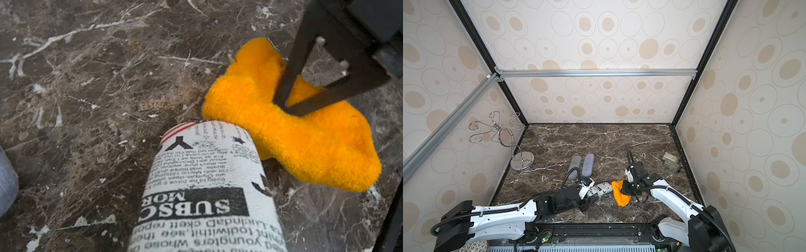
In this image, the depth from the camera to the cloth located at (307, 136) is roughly 18 cm.
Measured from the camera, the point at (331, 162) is 17 cm away.
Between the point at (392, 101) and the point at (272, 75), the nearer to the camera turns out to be the point at (272, 75).
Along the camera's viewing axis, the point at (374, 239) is 22 cm out.
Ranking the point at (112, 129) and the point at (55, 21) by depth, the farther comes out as the point at (55, 21).
